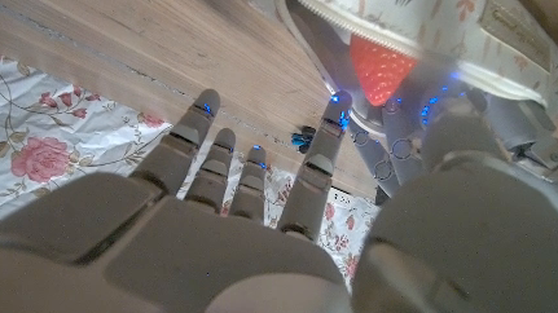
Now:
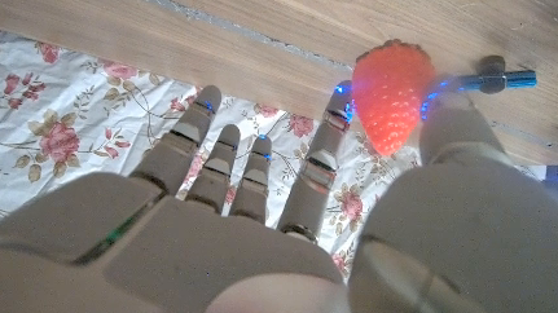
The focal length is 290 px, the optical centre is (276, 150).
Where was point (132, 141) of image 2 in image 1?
out of view
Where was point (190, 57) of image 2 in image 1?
[62, 62]
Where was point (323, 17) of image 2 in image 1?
[176, 71]
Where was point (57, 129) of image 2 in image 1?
out of view
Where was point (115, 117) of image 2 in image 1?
out of view
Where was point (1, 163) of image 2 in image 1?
out of view
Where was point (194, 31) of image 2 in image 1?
[61, 46]
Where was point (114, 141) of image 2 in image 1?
out of view
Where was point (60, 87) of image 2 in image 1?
out of view
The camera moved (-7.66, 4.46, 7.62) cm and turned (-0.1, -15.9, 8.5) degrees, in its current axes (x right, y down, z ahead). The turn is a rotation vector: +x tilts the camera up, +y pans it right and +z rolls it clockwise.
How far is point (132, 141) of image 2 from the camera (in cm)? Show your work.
In image 1: out of view, so can't triangulate
Depth by eye ~ 52.0 cm
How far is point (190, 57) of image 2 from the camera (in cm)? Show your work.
In image 1: (62, 62)
Lens distortion: small, but non-square pixels can throw off triangulation
Depth by eye ~ 43.1 cm
